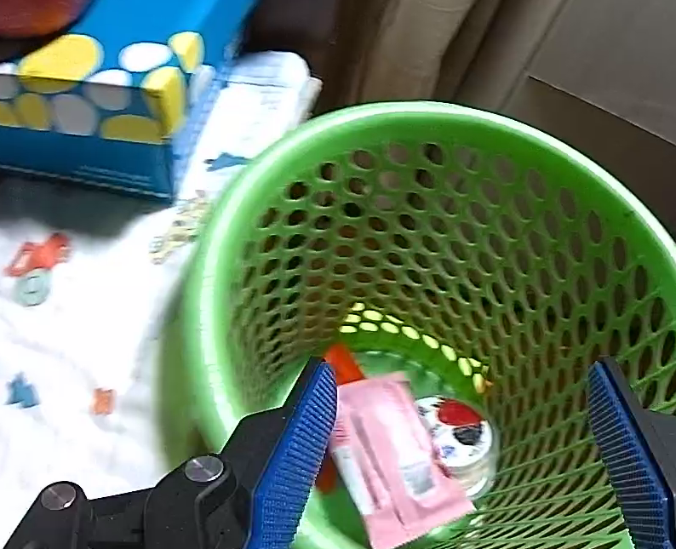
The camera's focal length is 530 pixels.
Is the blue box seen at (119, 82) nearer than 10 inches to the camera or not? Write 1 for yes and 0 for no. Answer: 1
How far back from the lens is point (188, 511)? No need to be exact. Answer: around 3 inches
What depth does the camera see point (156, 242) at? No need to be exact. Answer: around 10 inches
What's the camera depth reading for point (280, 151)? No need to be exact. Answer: around 10 inches
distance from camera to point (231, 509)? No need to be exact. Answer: around 3 inches
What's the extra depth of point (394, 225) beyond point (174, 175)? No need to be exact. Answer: around 3 inches
